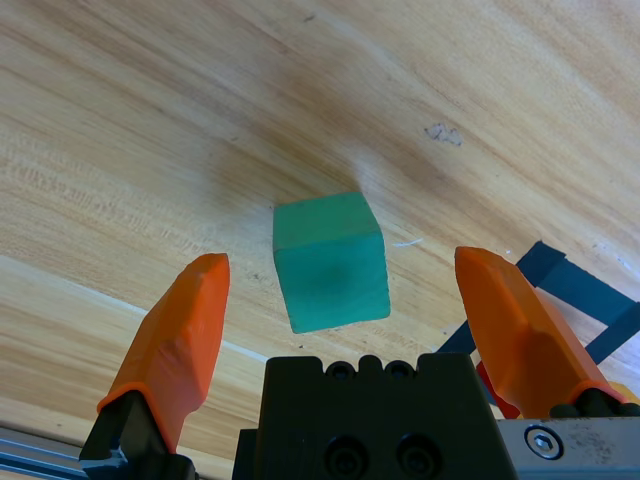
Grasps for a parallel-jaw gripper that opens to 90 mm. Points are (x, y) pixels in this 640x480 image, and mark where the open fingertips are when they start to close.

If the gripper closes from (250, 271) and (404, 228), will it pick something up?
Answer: Yes

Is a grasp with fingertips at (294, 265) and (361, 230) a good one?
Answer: No

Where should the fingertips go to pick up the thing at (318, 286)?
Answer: [[256, 261], [396, 234]]

